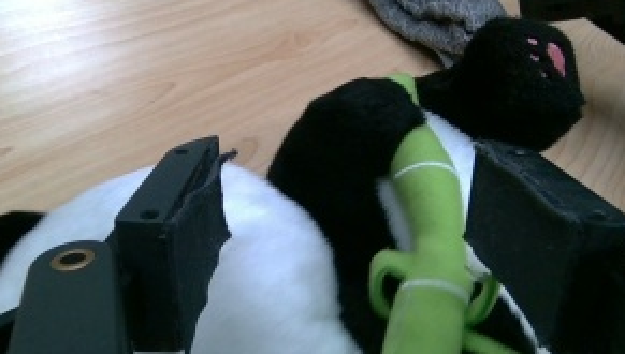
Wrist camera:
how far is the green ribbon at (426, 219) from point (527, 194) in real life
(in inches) 2.1 inches
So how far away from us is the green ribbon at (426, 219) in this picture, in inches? 5.3 inches
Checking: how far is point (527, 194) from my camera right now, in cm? 8.2 centimeters
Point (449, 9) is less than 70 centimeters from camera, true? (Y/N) Y
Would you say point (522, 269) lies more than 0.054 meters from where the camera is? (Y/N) Y
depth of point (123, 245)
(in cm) 7.0 centimeters
